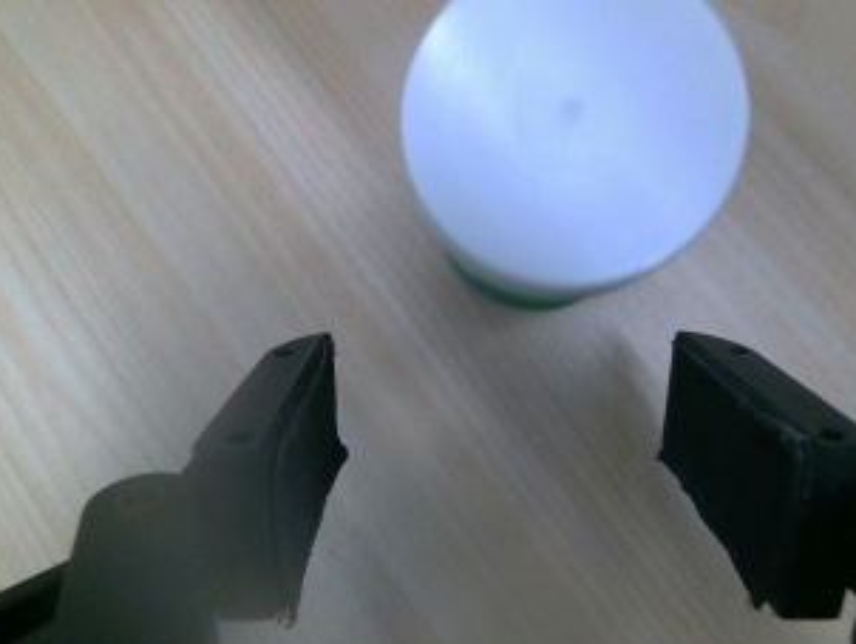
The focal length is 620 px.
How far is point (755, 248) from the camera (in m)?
0.12
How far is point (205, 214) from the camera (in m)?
0.13
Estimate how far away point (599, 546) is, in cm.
12.6
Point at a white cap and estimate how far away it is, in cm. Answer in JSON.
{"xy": [573, 103], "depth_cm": 7.1}
